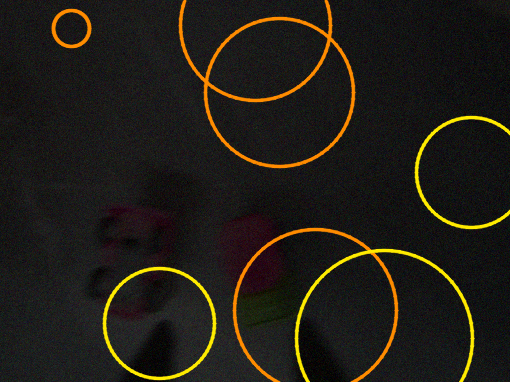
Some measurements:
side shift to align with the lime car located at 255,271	Right: 1cm.
